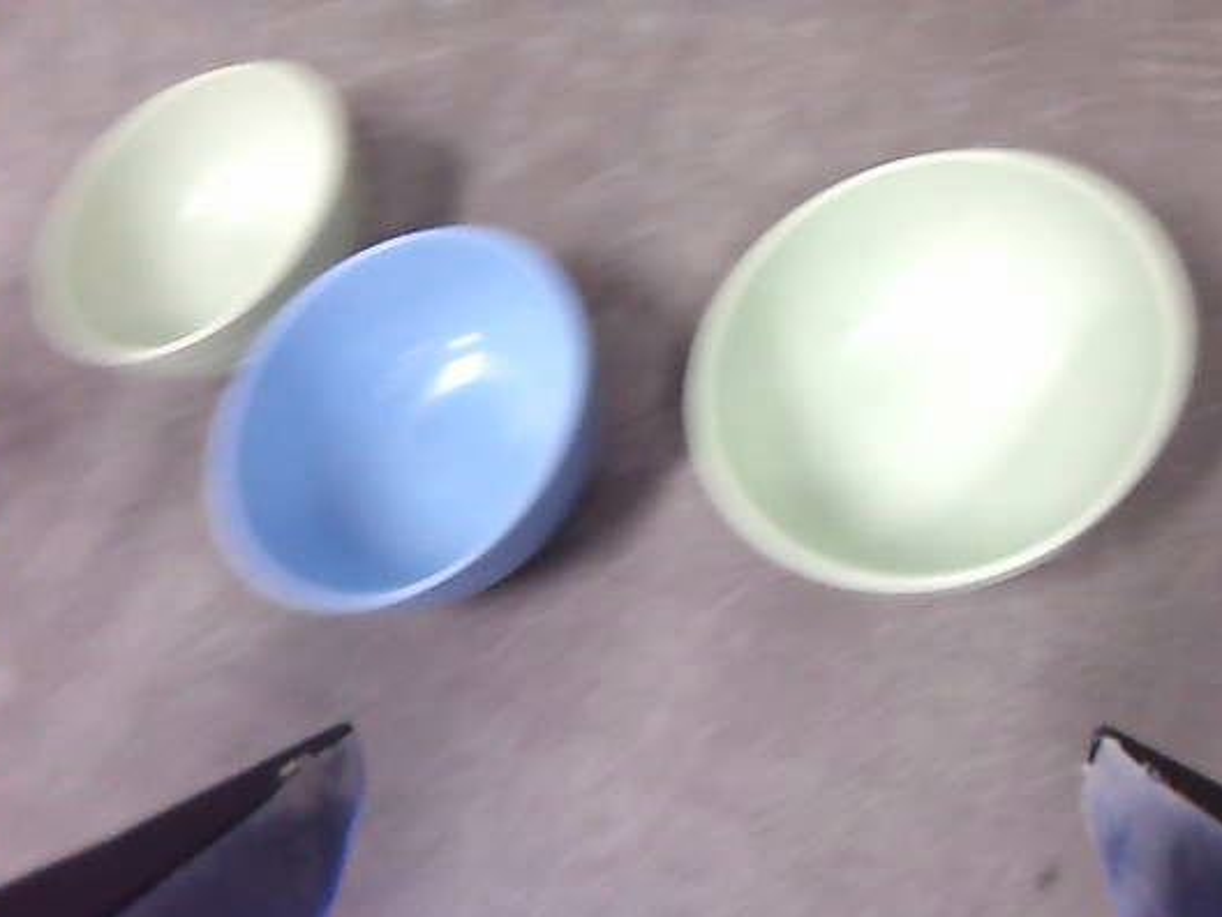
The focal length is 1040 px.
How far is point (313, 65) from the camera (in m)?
0.506
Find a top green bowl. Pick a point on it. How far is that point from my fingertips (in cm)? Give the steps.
Where the fingertips would meet: pixel (728, 751), depth ≈ 13.4 cm
Top green bowl: pixel (945, 363), depth ≈ 34.7 cm
Forward = object depth - fingertip depth = 34.7 - 13.4 = 21.3 cm
Right of the fingertips ≈ 7.2 cm
Down from the fingertips ≈ -8.8 cm
Straight-line distance = √(forward² + right² + down²) = √(21.3² + 7.2² + (-8.8)²) = 24.1 cm
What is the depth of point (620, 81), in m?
0.440
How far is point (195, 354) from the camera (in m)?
0.399
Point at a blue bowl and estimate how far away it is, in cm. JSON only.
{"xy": [400, 437], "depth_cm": 40.4}
